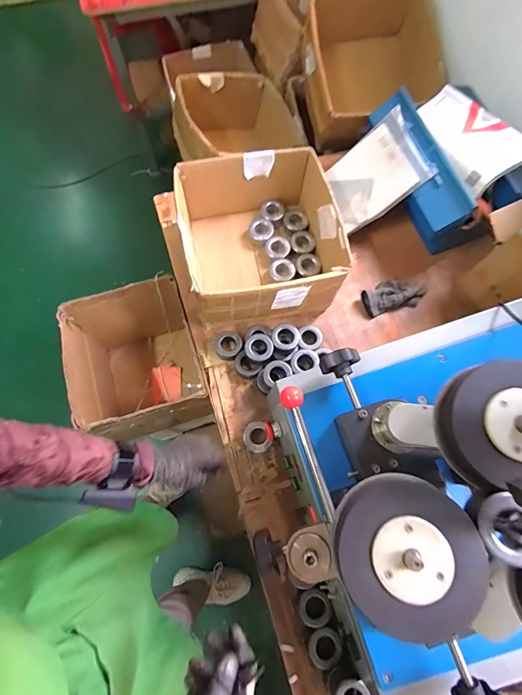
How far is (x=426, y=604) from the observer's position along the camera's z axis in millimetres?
315

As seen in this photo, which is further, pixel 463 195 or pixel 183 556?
pixel 183 556

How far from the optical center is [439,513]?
331 millimetres

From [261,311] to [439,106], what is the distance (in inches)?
25.26

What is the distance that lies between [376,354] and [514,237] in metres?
0.414

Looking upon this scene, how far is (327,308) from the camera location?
0.854 m

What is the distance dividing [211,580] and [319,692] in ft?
1.878

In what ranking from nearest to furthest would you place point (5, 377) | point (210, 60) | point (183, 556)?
point (183, 556)
point (210, 60)
point (5, 377)

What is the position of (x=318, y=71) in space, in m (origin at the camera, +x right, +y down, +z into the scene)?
(0.151, -0.717, 0.914)

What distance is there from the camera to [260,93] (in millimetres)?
1159

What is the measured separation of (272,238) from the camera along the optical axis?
866 mm

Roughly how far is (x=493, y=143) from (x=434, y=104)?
0.184 m

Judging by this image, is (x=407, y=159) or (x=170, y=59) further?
(x=170, y=59)

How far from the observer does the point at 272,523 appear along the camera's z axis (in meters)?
0.715

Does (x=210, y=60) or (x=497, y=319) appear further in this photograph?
(x=210, y=60)

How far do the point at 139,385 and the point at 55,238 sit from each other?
1.270m

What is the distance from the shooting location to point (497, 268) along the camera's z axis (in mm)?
777

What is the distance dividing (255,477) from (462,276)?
692 millimetres

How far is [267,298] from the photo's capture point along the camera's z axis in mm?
714

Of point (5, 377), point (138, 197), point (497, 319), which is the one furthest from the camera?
point (138, 197)

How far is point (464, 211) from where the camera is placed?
74.6 cm

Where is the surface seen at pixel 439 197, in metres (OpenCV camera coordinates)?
(0.392, -0.331, 0.773)

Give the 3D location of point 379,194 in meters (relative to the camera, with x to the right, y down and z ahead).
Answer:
(0.281, -0.363, 0.832)
